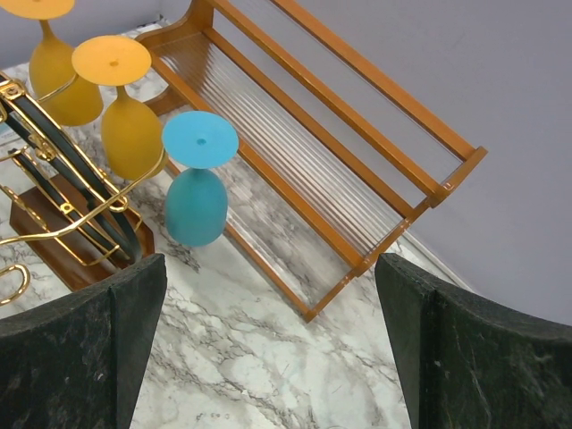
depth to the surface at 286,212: 65.1 centimeters
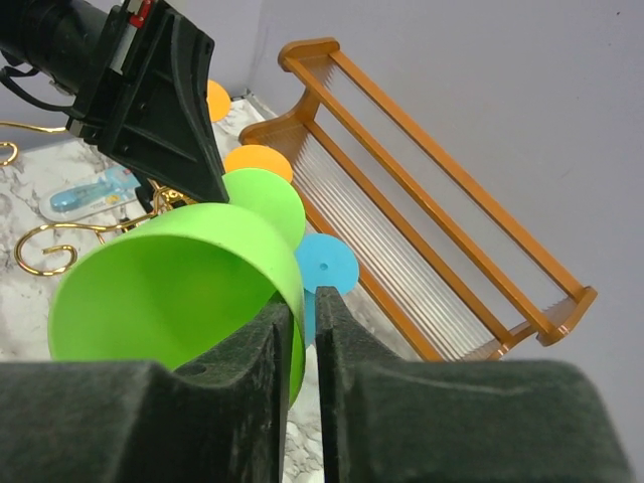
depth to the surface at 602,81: 47.1 centimeters
